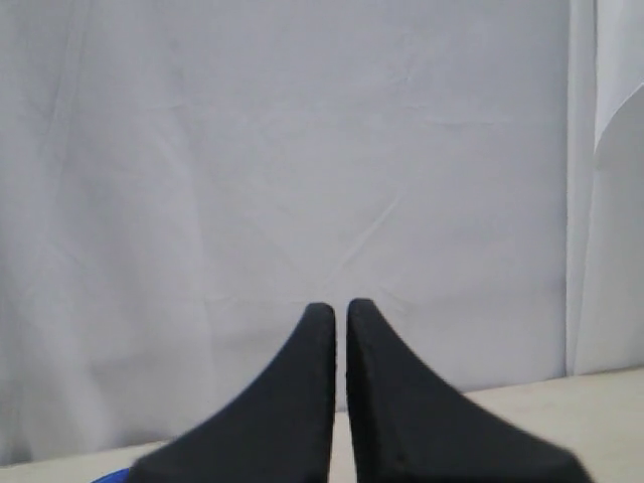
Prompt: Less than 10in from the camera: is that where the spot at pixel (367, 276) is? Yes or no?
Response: no

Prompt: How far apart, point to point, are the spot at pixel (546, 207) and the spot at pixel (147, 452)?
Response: About 25.1in, straight-line.

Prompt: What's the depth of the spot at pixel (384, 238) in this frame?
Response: 26.3in.

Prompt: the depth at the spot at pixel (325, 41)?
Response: It's roughly 24.5in from the lens.

